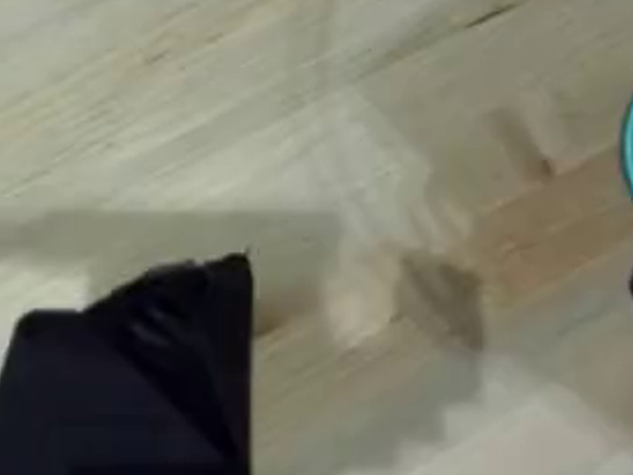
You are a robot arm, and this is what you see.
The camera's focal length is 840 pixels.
What distance separates the surface at (x=198, y=61) from the camera?
=> Roughly 418 mm from the viewpoint.
Report the depth value at the surface at (x=295, y=66).
=> Around 427 mm.
Along the viewing direction, how far away is the surface at (x=91, y=151)?
=> 403 mm from the camera.
Compute the depth of the surface at (x=388, y=230) in camera coordinates.
=> The camera is 428 mm from the surface at (x=388, y=230).
